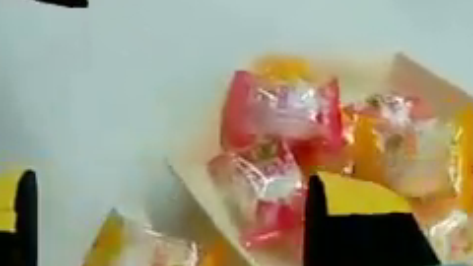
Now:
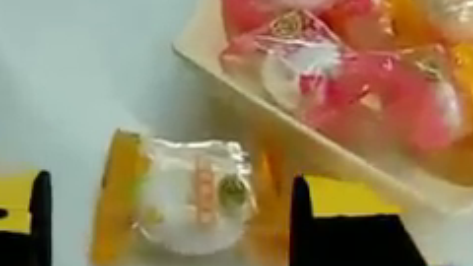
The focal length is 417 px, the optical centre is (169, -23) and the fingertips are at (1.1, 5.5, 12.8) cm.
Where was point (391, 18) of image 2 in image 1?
[354, 161]
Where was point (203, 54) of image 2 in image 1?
[192, 162]
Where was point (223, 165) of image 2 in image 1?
[178, 254]
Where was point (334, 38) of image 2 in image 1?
[297, 171]
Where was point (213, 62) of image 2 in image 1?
[198, 170]
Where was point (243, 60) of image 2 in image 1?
[224, 172]
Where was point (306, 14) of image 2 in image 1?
[282, 145]
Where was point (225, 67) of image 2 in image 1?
[208, 176]
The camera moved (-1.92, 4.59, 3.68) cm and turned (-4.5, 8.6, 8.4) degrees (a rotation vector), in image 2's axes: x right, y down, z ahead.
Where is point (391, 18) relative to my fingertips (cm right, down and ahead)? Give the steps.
Same point in image 1: (354, 161)
Lens distortion: too large to triangulate
Depth ≈ 15.4 cm
Right of the camera ≈ 9.1 cm
Down from the camera ≈ 1.7 cm
From the fingertips = (right, down, depth) - fingertips = (9.1, 1.7, 15.4) - (1.1, 5.5, 12.8) = (8.0, -3.8, 2.6) cm
Between the fingers? no
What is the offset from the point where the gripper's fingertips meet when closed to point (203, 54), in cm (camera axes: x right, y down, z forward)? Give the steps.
Same point in image 1: (192, 162)
Lens distortion: too large to triangulate
Depth ≈ 16.3 cm
Right of the camera = (x - centre x) × depth / focal length = (203 - 169) × 16.3 / 417 = 1.3 cm
Down from the camera = (y - centre y) × depth / focal length = (54 - (-23)) × 16.3 / 417 = 3.0 cm
From the fingertips = (right, down, depth) - fingertips = (1.3, 3.0, 16.3) - (1.1, 5.5, 12.8) = (0.2, -2.5, 3.5) cm
Between the fingers? no
